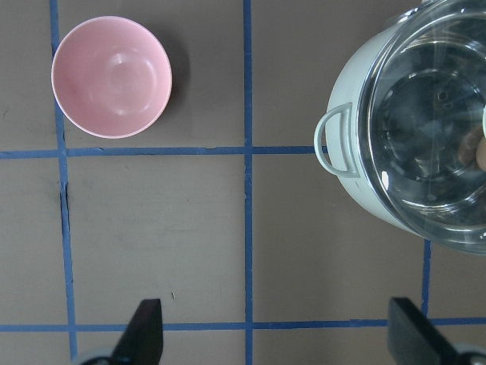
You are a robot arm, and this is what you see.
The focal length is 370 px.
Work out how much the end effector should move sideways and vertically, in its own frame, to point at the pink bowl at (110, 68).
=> left by 0.177 m and up by 0.155 m
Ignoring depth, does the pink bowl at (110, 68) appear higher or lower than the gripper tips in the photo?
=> higher
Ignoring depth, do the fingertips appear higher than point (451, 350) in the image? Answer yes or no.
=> yes
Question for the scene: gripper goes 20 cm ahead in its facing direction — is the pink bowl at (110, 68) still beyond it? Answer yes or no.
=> yes
